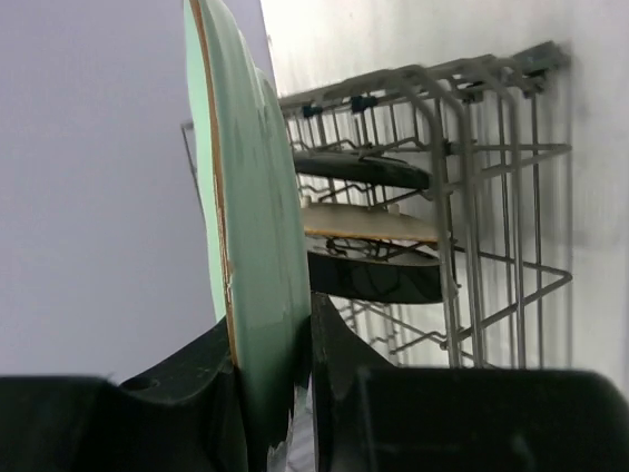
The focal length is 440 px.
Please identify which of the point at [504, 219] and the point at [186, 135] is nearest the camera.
the point at [504, 219]

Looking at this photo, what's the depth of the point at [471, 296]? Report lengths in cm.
38.2 centimeters

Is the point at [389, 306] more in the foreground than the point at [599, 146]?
no

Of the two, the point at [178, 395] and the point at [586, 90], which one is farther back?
the point at [586, 90]

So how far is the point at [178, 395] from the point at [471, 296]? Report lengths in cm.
35.7 centimeters

